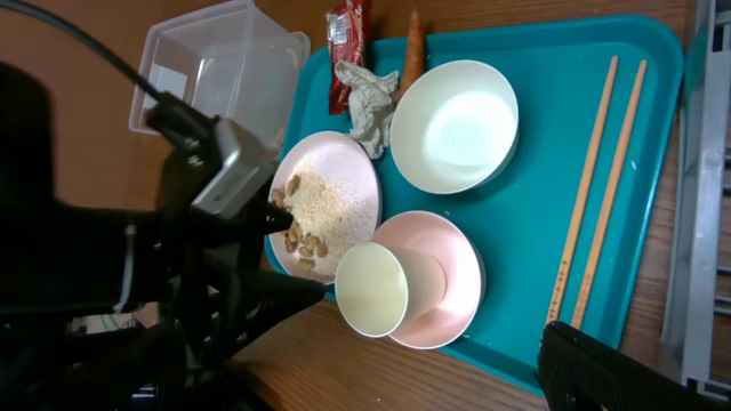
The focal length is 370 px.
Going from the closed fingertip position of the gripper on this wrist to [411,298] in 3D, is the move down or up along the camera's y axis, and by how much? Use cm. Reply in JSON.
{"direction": "down", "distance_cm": 3.8}

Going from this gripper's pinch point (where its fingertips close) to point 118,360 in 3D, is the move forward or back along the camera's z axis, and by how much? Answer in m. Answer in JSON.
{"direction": "back", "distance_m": 0.025}

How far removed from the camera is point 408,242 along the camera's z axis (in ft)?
1.194

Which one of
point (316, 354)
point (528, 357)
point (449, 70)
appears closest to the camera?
point (528, 357)

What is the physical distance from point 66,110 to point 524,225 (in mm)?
886

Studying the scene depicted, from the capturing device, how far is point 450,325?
1.037 ft

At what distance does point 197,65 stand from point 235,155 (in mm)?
620

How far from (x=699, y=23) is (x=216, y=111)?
0.641m

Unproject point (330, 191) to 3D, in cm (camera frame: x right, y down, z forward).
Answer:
(-3.9, -1.6, 45.8)

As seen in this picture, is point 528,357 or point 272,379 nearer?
point 528,357

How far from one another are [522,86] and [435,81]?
0.256 ft

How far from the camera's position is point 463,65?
0.323 meters

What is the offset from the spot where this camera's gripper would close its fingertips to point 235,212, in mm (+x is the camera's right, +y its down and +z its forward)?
(-73, -30, 119)

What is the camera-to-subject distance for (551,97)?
318mm

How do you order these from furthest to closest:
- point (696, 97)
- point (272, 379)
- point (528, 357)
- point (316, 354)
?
point (272, 379), point (316, 354), point (528, 357), point (696, 97)

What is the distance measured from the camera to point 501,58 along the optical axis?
0.349 meters

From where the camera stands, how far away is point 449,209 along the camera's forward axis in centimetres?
36.4

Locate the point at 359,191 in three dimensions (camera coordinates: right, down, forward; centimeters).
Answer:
(-0.3, -1.5, 43.0)

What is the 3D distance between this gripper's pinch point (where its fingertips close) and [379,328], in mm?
210

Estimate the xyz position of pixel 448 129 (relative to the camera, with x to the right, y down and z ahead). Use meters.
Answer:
(0.085, -0.073, 0.364)

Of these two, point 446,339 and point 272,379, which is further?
point 272,379

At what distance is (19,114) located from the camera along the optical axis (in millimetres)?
142

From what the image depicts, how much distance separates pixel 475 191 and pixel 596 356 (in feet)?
0.937

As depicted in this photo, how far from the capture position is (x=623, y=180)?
27.9cm

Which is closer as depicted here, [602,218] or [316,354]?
[602,218]

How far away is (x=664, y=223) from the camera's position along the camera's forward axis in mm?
259

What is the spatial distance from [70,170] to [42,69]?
20.1 cm
